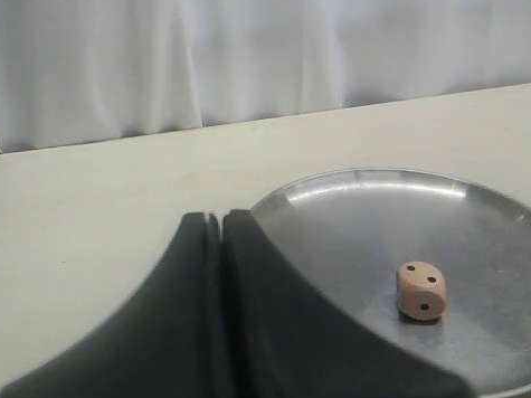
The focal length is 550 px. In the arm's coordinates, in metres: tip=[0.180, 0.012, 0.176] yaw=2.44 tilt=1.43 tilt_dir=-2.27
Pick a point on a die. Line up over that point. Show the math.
Die: at (419, 290)
Going straight down, the gripper lands: below the image
Error right in the image ~ 0.127 m
Error up in the image ~ 0.186 m
Image right, in the arm's axes = (cos(yaw), sin(yaw)) = (cos(2.44), sin(2.44)) = (-0.764, 0.645)
Image up, in the arm's axes = (-sin(yaw), cos(yaw)) = (-0.645, -0.764)
Move = error right * image right + error up * image up = 0.127 * (-0.764, 0.645) + 0.186 * (-0.645, -0.764) = (-0.217, -0.060) m
Goal = tip + move = (0.180, 0.012) + (-0.217, -0.060) = (-0.037, -0.048) m
Distance to move = sqrt((-0.217)**2 + (-0.060)**2) = 0.225 m
Lined up before the move (within 0.02 m)? 0.225 >= 0.02, so no
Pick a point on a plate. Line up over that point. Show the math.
Plate: at (496, 221)
Going straight down, the gripper lands: below the image
Error right in the image ~ 0.225 m
Error up in the image ~ 0.283 m
Image right, in the arm's axes = (cos(yaw), sin(yaw)) = (cos(2.44), sin(2.44)) = (-0.764, 0.645)
Image up, in the arm's axes = (-sin(yaw), cos(yaw)) = (-0.645, -0.764)
Move = error right * image right + error up * image up = 0.225 * (-0.764, 0.645) + 0.283 * (-0.645, -0.764) = (-0.354, -0.071) m
Goal = tip + move = (0.180, 0.012) + (-0.354, -0.071) = (-0.174, -0.059) m
Distance to move = sqrt((-0.354)**2 + (-0.071)**2) = 0.361 m
Lined up before the move (within 0.02 m)? 0.361 >= 0.02, so no
